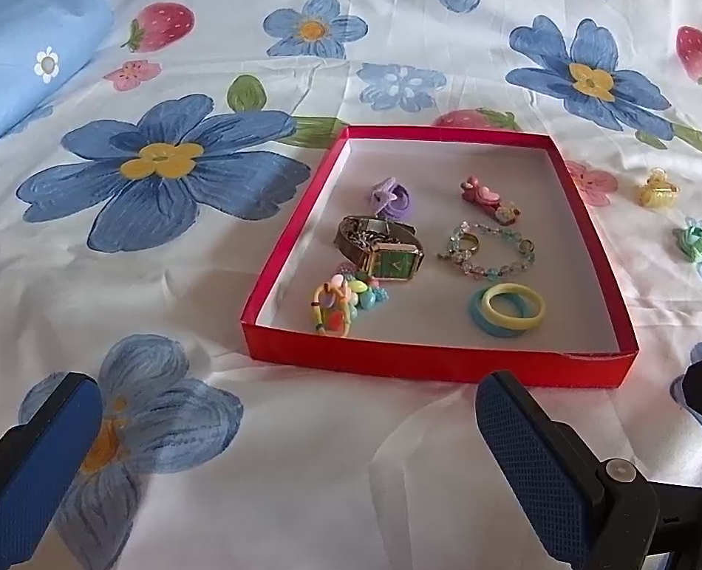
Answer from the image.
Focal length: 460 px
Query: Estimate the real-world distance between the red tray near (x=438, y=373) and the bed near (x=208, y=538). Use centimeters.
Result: 13.4
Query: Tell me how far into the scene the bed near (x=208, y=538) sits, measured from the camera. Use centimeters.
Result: 14.9
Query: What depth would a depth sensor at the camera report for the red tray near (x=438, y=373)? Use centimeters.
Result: 22.6
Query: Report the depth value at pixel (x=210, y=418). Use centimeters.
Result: 18.1
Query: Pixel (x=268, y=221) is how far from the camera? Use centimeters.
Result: 34.6
